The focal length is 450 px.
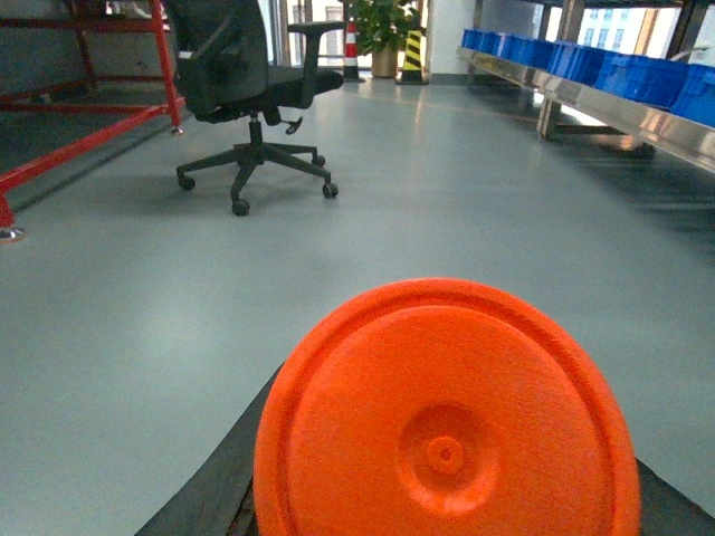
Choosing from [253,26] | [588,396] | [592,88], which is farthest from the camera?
[592,88]

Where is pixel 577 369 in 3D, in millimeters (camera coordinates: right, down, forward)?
(30, 13, 64)

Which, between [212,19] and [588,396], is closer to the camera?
[588,396]

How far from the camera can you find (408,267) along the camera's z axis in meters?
1.300

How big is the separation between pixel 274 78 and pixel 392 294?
1.671 m

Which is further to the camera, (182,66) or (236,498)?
(182,66)

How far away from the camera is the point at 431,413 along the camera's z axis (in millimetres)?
64

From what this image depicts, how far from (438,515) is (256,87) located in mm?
1586

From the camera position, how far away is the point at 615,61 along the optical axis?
5.593ft

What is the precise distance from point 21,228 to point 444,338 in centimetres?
180.2

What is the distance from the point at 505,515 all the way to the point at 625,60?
204.6 cm

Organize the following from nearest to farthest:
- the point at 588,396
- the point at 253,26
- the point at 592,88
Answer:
the point at 588,396 < the point at 253,26 < the point at 592,88

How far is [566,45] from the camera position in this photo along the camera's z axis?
2.096 m

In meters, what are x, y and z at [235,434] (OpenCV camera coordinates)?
(-0.023, 0.028, 0.081)

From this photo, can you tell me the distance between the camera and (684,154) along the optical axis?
4.319ft

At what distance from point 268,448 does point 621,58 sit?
2084 mm

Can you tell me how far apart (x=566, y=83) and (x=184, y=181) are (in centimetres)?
173.7

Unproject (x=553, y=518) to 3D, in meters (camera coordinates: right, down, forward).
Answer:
(0.026, 0.034, 0.062)

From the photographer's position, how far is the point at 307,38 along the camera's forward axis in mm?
1521

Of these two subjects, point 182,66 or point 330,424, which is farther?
point 182,66

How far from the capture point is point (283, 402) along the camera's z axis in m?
0.064

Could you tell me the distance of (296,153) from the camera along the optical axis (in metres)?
2.216

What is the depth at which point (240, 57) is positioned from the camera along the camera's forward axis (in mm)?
1453
